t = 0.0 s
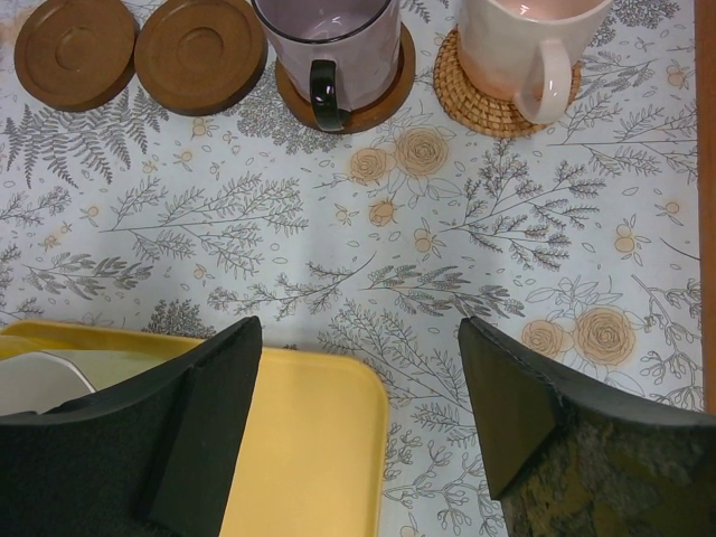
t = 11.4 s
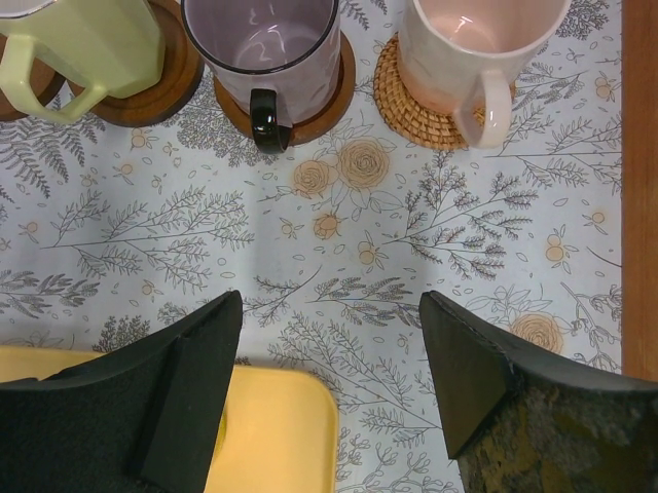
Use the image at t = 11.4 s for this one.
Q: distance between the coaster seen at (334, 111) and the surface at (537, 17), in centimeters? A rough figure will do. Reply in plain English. Around 14 cm, point to point.
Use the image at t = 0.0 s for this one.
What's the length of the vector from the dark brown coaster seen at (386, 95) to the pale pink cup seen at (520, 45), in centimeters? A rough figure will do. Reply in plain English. I'd say 10 cm.
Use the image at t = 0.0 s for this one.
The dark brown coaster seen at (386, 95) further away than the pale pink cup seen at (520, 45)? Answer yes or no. yes
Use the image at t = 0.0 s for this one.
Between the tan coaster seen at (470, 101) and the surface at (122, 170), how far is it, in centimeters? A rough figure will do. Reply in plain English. Looks like 28 cm.
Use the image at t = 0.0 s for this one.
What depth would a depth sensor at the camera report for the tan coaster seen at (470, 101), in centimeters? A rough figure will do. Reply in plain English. 32 cm from the camera.
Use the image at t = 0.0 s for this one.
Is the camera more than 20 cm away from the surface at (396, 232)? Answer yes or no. yes
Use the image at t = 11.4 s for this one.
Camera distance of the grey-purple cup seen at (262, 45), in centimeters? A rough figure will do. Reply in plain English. Approximately 30 cm.
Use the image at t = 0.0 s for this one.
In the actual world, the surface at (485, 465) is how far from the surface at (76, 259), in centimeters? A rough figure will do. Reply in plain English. The distance is about 35 cm.
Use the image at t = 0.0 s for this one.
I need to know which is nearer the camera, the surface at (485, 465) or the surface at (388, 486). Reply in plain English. Going with the surface at (485, 465).
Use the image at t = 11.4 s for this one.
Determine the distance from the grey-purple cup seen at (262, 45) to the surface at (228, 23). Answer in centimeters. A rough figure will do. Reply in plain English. I'd say 4 cm.
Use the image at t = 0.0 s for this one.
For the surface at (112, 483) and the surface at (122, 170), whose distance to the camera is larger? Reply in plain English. I think the surface at (122, 170).
